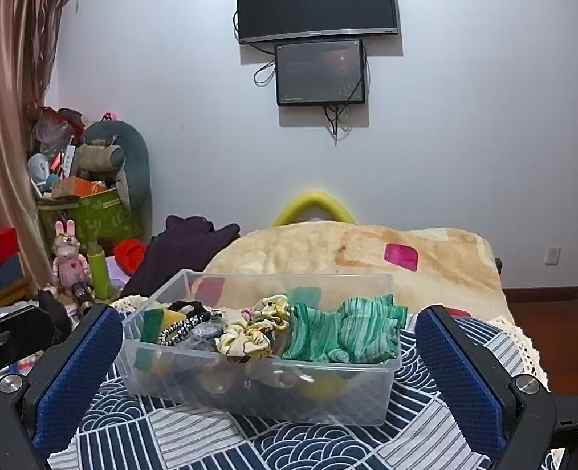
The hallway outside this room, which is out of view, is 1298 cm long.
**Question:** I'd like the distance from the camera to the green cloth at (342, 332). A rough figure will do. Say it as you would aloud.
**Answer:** twenty-seven centimetres

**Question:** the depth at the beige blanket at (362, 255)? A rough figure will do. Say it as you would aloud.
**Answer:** eighty-one centimetres

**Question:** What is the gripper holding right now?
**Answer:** Nothing, its jaws are open

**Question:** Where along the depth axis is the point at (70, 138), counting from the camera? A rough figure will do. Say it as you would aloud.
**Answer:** one hundred sixty-six centimetres

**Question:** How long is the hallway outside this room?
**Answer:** 1298 cm

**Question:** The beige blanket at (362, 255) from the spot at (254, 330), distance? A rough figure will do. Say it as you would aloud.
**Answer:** fifty-eight centimetres

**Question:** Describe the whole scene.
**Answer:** An open gripper faces a clear plastic bin of fabric items, which sits on a blue and white patterned cloth. Behind it are a beige blanket and a pale wall with a screen and a dark panel mounted on it. On the left there is a curtain and a pile of assorted things, including a pink rabbit figure.

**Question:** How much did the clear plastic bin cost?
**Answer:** I can't tell its price from the photo.

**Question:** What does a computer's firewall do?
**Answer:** Filters network traffic

